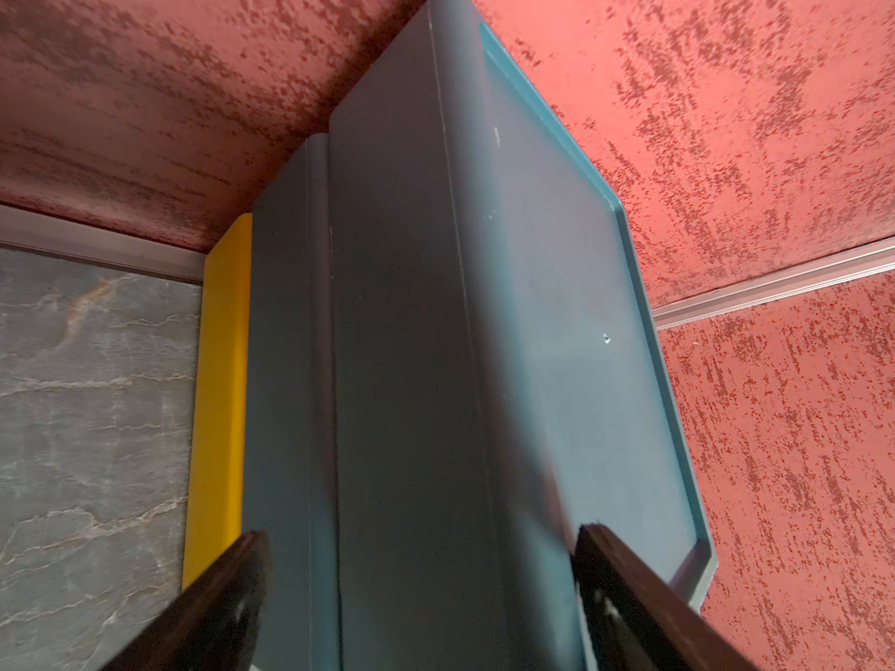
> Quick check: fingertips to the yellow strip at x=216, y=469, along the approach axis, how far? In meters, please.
Approximately 0.080 meters.
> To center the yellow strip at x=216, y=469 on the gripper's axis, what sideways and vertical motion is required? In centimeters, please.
It's 10.5 centimeters to the left and 5.7 centimeters down in the gripper's frame.
